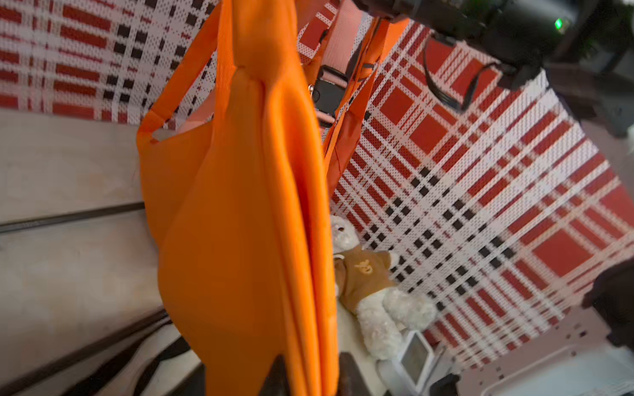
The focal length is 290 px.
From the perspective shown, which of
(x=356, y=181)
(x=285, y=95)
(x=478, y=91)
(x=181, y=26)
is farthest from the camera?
(x=356, y=181)

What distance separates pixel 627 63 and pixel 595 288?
10.11 inches

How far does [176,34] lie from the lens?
0.599 m

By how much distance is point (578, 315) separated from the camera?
1.057ft

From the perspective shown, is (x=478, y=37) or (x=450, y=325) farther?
(x=450, y=325)

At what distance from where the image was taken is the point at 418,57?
2.398 ft

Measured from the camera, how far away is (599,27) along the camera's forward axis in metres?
0.188

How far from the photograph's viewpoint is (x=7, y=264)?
328 millimetres

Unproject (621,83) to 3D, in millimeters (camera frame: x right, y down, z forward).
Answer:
(190, -67, 186)

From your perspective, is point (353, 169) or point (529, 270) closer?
point (529, 270)

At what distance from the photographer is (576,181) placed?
22.21 inches

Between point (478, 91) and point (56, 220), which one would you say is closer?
point (56, 220)

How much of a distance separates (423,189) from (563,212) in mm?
273

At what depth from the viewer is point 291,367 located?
0.069 m

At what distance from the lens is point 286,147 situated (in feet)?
0.243

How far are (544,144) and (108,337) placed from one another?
79.7 cm

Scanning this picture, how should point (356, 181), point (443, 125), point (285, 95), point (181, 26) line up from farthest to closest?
point (356, 181)
point (443, 125)
point (181, 26)
point (285, 95)

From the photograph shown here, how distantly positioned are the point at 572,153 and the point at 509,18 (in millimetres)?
526

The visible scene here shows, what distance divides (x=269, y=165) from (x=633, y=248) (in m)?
0.737

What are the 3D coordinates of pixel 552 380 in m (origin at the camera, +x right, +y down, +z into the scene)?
(0.254, 0.185, 0.308)

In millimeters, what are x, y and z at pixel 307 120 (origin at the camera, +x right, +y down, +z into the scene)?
(-2, -19, 74)

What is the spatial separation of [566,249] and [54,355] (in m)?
0.828

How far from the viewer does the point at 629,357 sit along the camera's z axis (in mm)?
273
